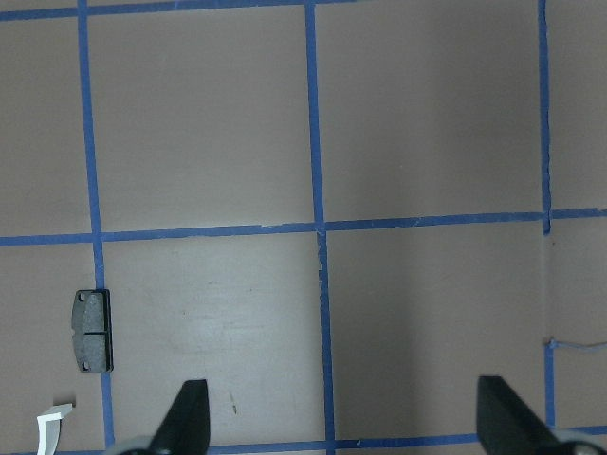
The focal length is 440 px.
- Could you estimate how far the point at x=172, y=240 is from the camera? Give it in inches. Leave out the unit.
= 18.6
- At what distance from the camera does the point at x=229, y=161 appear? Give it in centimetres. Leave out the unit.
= 46.3
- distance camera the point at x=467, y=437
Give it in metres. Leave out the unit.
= 0.500
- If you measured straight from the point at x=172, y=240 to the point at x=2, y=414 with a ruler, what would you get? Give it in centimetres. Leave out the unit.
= 28.3
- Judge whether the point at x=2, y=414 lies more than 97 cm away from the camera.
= No
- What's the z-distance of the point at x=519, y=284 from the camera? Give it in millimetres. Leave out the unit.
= 479
